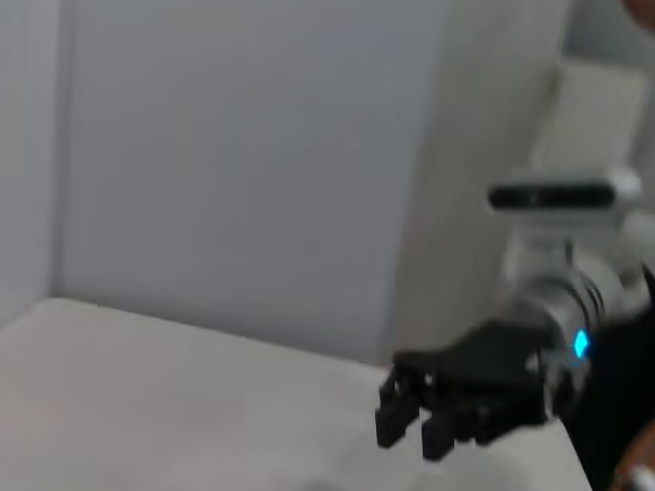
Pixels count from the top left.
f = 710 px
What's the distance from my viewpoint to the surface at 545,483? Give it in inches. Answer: 24.5 inches.
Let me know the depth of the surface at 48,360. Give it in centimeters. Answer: 65.4 centimeters.
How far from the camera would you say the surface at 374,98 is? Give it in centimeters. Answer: 73.2 centimeters.
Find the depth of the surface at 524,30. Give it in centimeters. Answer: 154.7 centimeters.
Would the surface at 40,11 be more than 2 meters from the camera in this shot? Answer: No.
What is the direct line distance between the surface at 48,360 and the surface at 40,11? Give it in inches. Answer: 13.0 inches.
